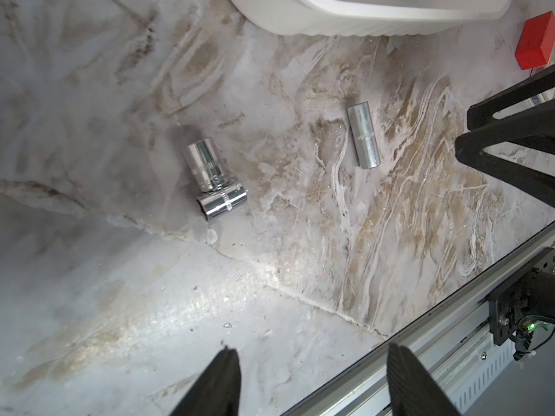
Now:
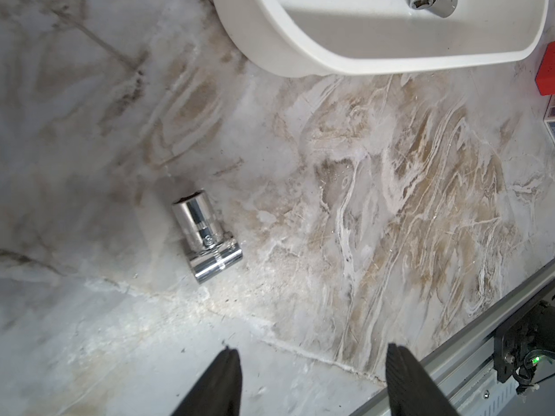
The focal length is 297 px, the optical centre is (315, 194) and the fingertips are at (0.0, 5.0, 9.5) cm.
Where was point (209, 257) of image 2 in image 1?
[217, 197]
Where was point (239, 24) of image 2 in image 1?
out of view
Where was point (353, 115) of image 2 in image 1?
[343, 79]
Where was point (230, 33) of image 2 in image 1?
out of view
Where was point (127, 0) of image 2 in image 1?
out of view
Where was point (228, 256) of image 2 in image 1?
[235, 198]
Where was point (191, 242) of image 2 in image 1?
[200, 183]
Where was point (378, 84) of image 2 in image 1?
[365, 51]
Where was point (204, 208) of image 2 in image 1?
[211, 150]
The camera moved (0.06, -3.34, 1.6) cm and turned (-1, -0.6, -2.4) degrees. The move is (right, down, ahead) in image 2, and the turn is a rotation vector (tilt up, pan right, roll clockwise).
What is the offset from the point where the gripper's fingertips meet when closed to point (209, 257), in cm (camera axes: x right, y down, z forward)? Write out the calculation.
In image 1: (217, 197)
Lens distortion: small
Corrected for the turn = (217, 197) rotated by (1, 0.6, 2.4) degrees = (220, 188)
Parallax in y = 188 - 257 = -69 px
Pixels from centre = 188 - 194 = -6 px
Depth = (focal length × move down - pixels from centre × move ahead) / parallax = (297 × (-3.34) - (-6) × 1.6) / (-69) = (-991.98 - (-9.6)) / (-69) = -982.38 / (-69) = 14.2 cm
Right of the camera ≈ -5.1 cm
Down from the camera ≈ 2.8 cm
From the fingertips = (right, down, depth) - fingertips = (-5.1, 2.8, 14.2) - (0.0, 5.0, 9.5) = (-5.1, -2.2, 4.7) cm
Would closing now pinch that exact spot? no
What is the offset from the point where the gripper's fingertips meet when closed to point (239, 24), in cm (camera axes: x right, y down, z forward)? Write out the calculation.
In image 1: out of view, so can't triangulate
Depth ≈ 13.1 cm
Right of the camera ≈ -3.4 cm
Down from the camera ≈ -7.0 cm
From the fingertips = (right, down, depth) - fingertips = (-3.4, -7.0, 13.1) - (0.0, 5.0, 9.5) = (-3.4, -12.0, 3.6) cm
Would closing now pinch that exact spot? no
